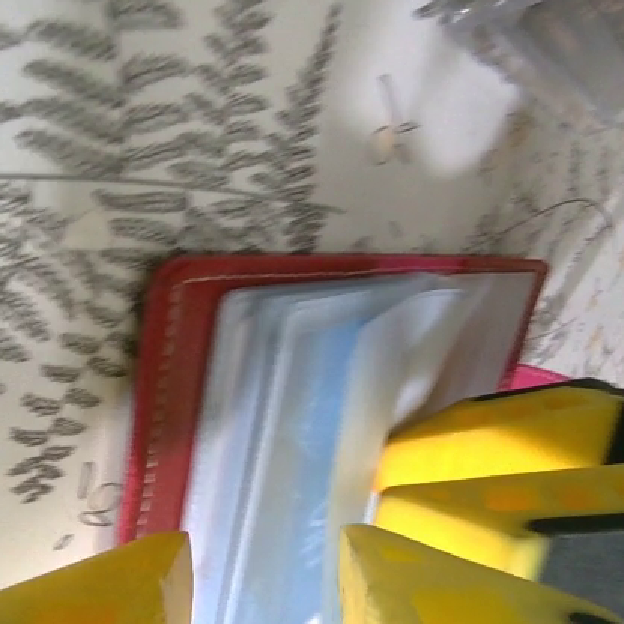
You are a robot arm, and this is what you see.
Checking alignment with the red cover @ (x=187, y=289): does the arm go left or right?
Left

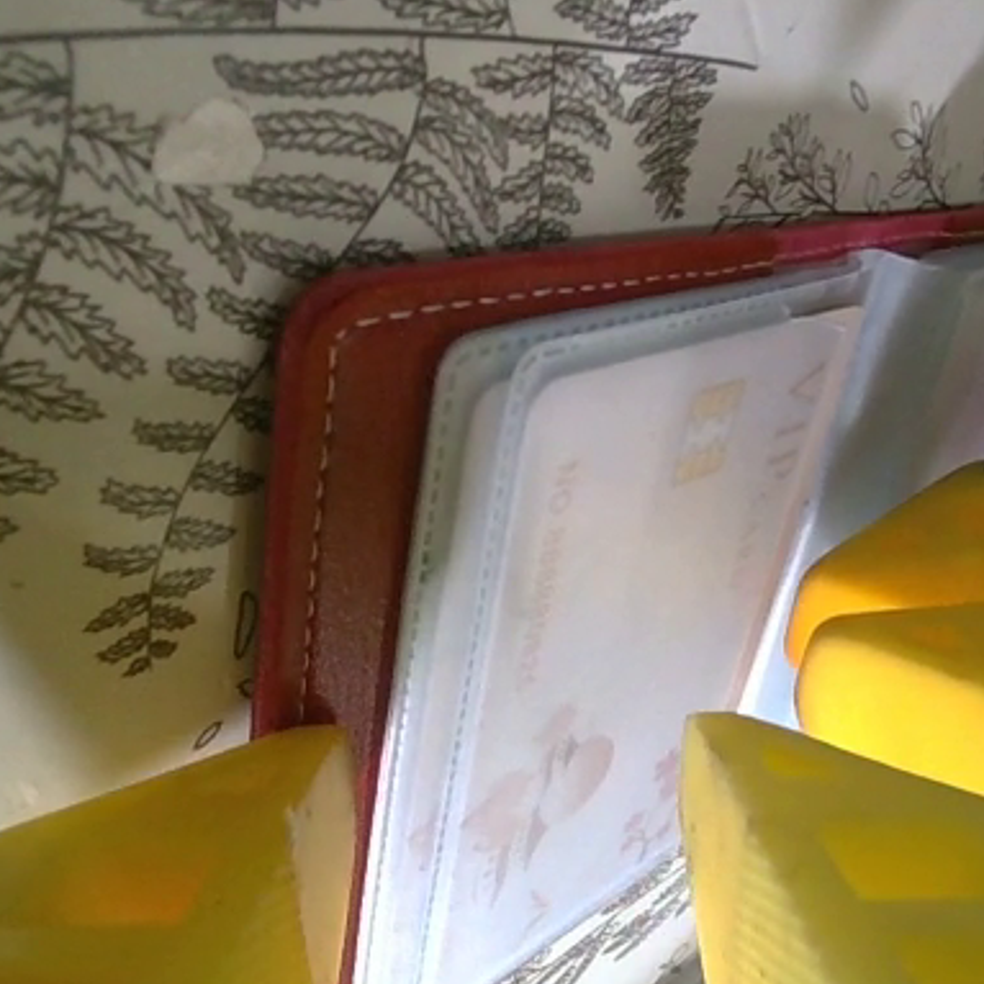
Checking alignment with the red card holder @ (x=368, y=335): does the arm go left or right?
Left

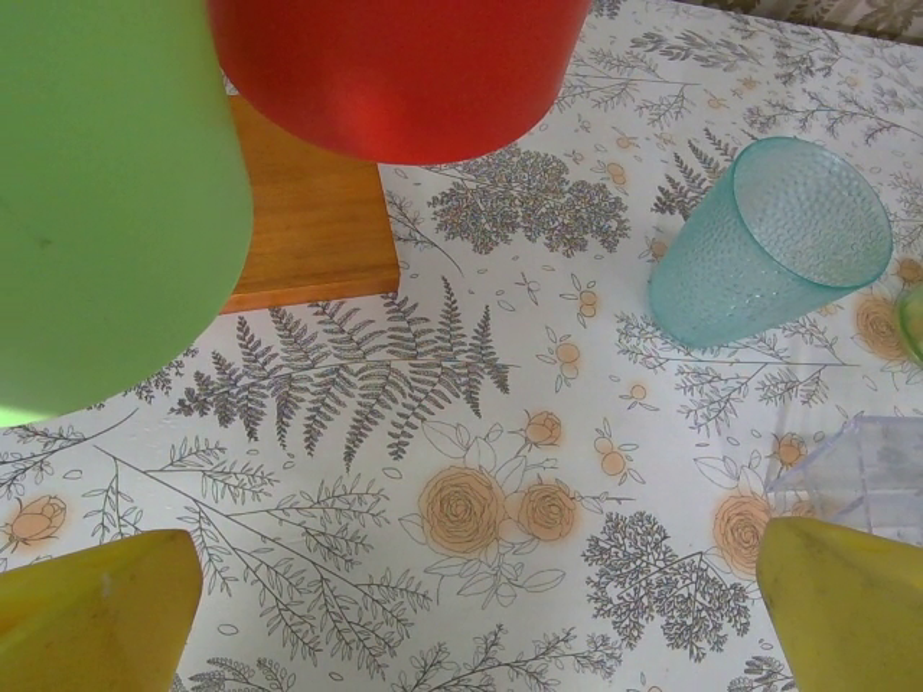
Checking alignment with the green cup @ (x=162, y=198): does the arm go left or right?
Left

